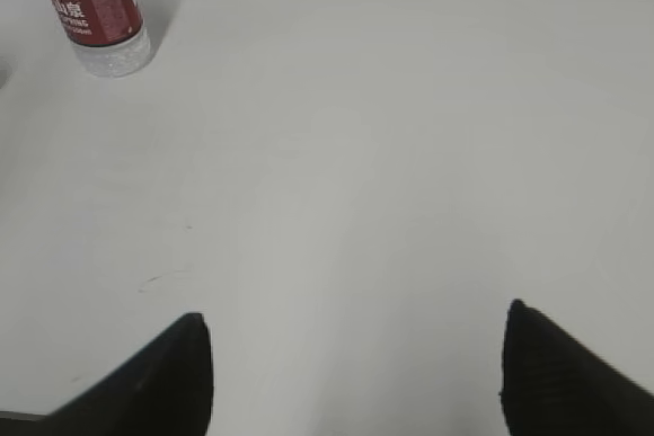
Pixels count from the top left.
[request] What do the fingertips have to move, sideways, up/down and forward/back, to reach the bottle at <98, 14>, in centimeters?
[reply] To bring the fingertips to the bottle at <98, 14>, the gripper must move 19.1 cm to the left, 4.8 cm up and 36.3 cm forward.
